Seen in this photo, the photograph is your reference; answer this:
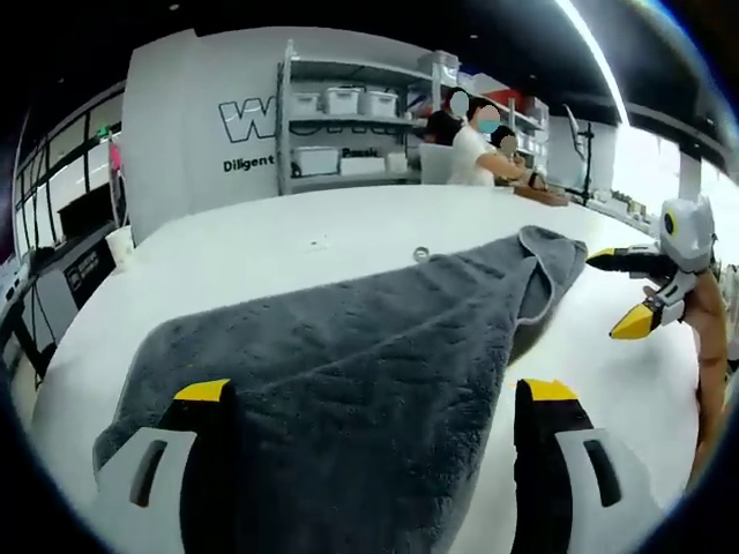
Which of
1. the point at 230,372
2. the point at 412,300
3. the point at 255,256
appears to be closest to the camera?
the point at 230,372

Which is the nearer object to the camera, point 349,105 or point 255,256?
point 255,256

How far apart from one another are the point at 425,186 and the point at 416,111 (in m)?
2.051

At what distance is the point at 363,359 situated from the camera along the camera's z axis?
145 mm

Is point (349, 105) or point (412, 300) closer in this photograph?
point (412, 300)

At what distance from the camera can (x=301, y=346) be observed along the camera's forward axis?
0.591 ft

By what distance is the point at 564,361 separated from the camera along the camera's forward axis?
160mm

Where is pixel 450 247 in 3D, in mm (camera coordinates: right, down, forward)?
(124, -48, 383)

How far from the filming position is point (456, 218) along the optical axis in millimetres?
550

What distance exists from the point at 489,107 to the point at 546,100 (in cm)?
446.2

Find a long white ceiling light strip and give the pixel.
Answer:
(601, 58)

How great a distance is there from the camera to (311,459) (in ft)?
0.318

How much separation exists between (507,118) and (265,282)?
412.2 centimetres

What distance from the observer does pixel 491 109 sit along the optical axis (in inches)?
46.97

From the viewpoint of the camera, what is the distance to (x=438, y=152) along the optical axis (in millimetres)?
1540

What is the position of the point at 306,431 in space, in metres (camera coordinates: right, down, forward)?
(-0.036, 0.081, 0.107)

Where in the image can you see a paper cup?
(119,246)

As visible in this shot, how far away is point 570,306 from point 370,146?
2.862 m

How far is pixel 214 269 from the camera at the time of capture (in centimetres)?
30.8
